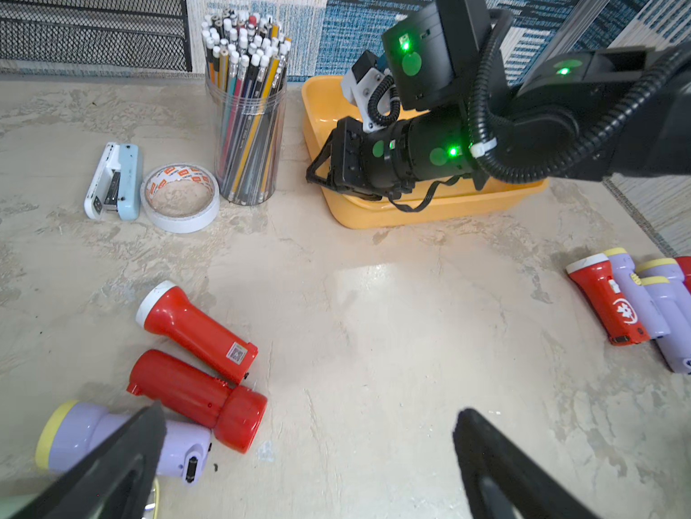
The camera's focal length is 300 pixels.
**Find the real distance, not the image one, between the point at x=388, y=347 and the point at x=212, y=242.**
Approximately 24.1 cm.

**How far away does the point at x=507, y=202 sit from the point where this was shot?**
Approximately 46.2 cm.

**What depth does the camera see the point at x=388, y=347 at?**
Approximately 35.9 cm.

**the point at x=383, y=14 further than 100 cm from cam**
No.

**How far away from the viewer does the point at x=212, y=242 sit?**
Approximately 35.7 cm.

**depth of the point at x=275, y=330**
Approximately 33.0 cm.

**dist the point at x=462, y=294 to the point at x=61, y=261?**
Approximately 48.1 cm.

